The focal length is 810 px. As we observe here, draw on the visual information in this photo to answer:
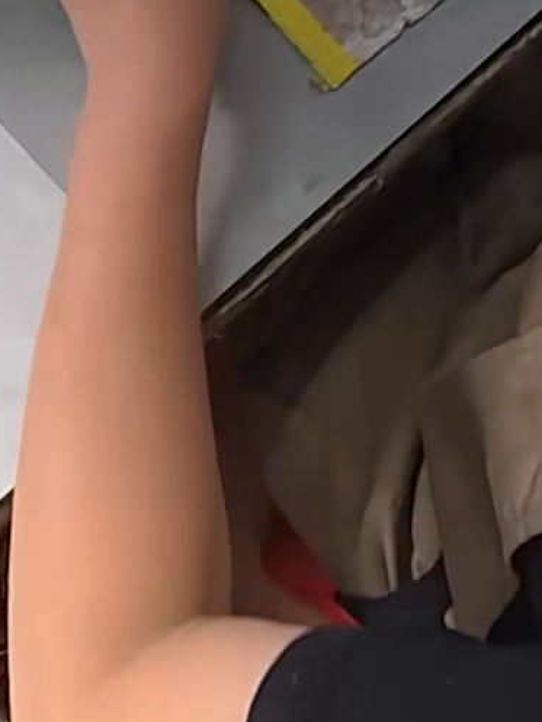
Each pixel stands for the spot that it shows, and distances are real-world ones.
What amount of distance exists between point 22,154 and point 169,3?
0.357 ft

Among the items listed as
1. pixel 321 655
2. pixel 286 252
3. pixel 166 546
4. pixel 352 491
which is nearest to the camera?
pixel 321 655

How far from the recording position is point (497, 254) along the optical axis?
0.417m

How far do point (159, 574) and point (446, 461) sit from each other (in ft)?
0.560

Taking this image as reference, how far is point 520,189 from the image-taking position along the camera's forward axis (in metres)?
0.432

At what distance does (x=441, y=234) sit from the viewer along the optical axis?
17.47 inches

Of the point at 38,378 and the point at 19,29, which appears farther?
the point at 19,29

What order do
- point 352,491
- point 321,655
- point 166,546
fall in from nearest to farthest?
point 321,655, point 166,546, point 352,491

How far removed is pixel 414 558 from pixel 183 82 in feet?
0.888

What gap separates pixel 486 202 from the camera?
0.433 meters

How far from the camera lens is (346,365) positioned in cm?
44.3

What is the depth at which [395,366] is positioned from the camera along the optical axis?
0.426 metres

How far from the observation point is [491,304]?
376mm

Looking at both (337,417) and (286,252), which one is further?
(337,417)

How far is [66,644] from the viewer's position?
0.717ft

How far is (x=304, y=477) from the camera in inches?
17.82

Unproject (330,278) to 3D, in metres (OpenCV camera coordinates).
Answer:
(0.034, -0.047, 0.460)

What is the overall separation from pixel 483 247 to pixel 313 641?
10.70 inches

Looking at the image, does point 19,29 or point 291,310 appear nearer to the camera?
point 19,29

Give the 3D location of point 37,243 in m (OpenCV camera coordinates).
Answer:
(-0.097, -0.049, 0.333)

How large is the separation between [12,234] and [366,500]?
0.229 m

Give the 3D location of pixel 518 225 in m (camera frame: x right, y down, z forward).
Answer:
(0.129, -0.071, 0.421)

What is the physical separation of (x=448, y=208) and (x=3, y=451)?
0.896 ft
